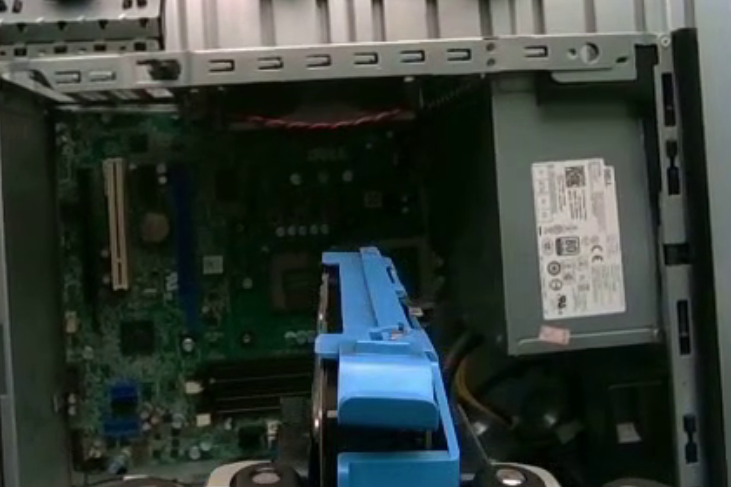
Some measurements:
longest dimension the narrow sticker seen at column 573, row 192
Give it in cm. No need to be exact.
I'd say 8cm.
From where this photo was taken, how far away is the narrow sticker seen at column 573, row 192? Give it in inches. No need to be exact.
About 13in from the camera.
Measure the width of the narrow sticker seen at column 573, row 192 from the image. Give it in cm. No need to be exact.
Close to 4cm.
